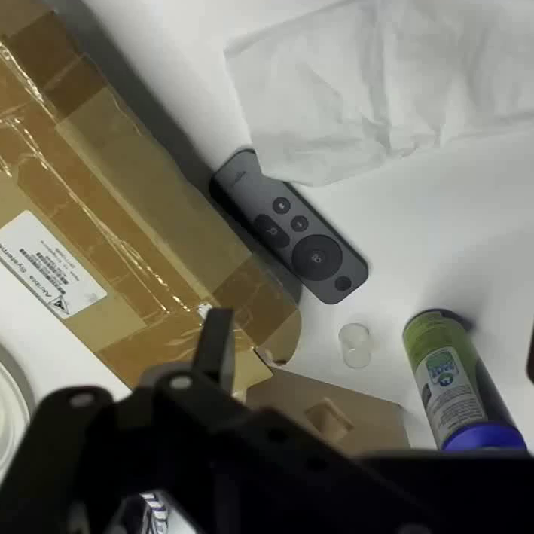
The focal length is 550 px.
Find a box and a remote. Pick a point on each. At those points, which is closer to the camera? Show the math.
Box: pixel (4, 122), depth ≈ 32.4 cm
Remote: pixel (286, 222), depth ≈ 41.3 cm
Comparison: 32.4 < 41.3
Closer: box
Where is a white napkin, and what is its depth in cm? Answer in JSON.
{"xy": [403, 71], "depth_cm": 36.6}
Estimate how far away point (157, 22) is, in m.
0.36
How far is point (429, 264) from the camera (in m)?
0.43
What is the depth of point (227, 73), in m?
0.37
